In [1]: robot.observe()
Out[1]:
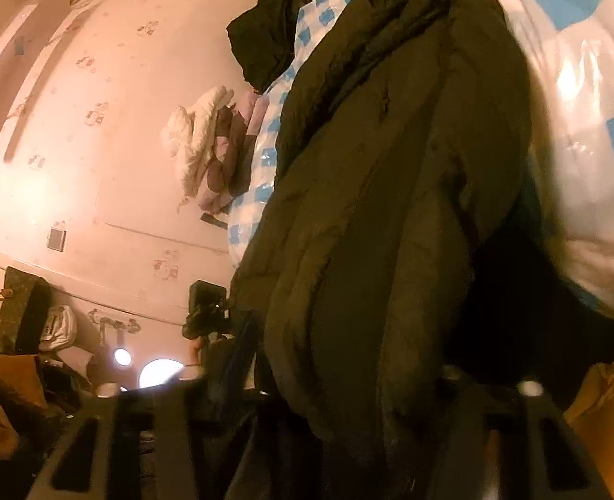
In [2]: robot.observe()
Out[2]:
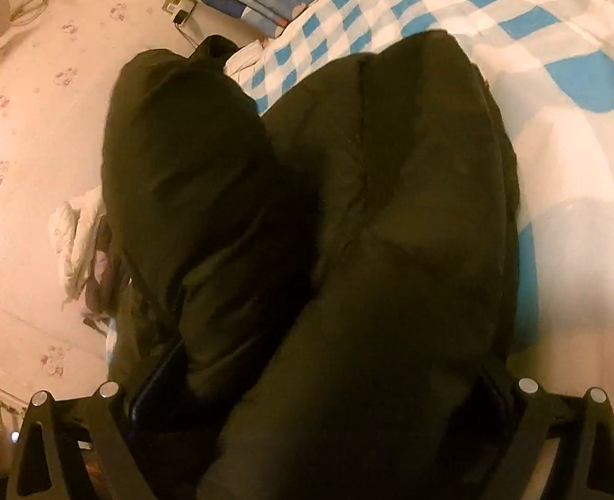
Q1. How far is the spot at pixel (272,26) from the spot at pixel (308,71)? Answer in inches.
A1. Roughly 19.7 inches.

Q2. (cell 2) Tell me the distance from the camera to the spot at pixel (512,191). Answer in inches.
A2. Roughly 4.3 inches.

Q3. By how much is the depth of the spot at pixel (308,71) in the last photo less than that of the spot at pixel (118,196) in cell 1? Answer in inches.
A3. 15.6 inches.

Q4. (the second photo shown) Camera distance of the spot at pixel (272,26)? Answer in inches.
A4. Roughly 30.6 inches.

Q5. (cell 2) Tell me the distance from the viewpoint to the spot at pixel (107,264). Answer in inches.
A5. Roughly 25.4 inches.

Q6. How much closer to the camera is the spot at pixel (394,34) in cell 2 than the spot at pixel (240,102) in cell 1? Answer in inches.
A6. 20.5 inches.

